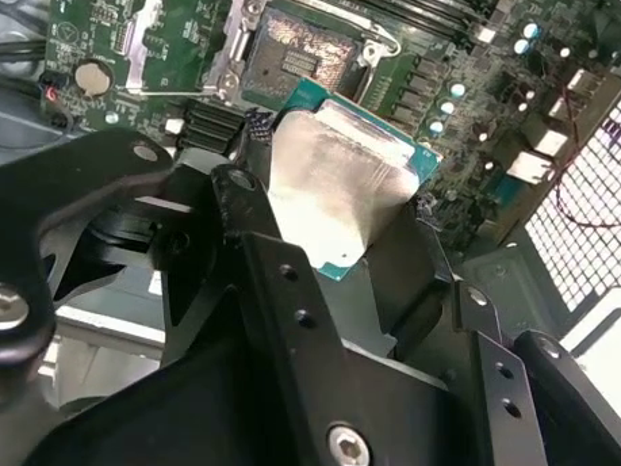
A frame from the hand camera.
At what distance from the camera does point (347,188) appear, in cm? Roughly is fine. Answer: 15 cm.
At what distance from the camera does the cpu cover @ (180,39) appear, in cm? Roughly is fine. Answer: 30 cm.
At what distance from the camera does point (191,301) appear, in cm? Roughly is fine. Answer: 10 cm.
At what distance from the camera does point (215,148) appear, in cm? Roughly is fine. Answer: 35 cm.
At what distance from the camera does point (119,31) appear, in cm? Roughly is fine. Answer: 30 cm.
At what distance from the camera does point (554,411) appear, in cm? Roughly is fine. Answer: 10 cm.
